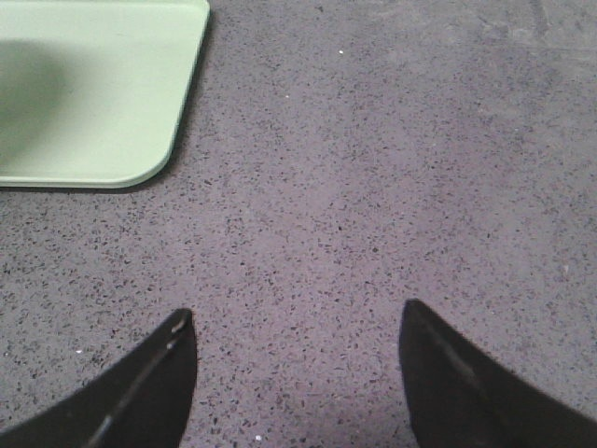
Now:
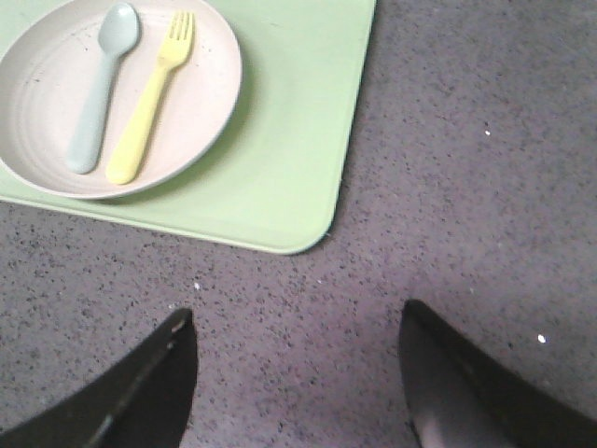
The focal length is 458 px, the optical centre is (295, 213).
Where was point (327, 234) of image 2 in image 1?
[167, 168]
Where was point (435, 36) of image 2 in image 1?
[262, 35]
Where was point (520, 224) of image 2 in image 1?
[342, 145]
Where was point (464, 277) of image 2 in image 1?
[296, 187]
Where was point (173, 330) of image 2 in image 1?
on the gripper
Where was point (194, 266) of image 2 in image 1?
[25, 214]
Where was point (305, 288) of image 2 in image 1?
[144, 216]
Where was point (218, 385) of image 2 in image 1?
[43, 311]
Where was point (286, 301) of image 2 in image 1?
[124, 228]
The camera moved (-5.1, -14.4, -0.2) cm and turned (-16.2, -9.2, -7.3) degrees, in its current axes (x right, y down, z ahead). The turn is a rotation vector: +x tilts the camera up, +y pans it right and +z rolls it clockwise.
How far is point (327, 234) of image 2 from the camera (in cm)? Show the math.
In image 1: (167, 168)
Lens distortion: small
With the camera's turn undone = (167, 168) rotated by (16.2, 9.2, 7.3) degrees = (253, 21)
Shift in y = 21 - 234 = -213 px
Pixels from centre = 21 - 213 = -192 px
Depth = (focal length · move down - pixels from centre · move ahead) / shift = (458 · (-14.4) - (-192) · (-0.2)) / (-213) = (-6595.2 - 38.4) / (-213) = -6633.6 / (-213) = 31.1 cm
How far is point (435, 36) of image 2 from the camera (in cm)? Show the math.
In image 1: (262, 35)
Lens distortion: small
With the camera's turn undone = (262, 35) rotated by (16.2, 9.2, 7.3) degrees = (373, -138)
Shift in y = -138 - 36 = -174 px
Pixels from centre = -138 - 213 = -351 px
Depth = (focal length · move down - pixels from centre · move ahead) / shift = (458 · (-14.4) - (-351) · (-0.2)) / (-174) = (-6595.2 - 70.2) / (-174) = -6665.4 / (-174) = 38.3 cm
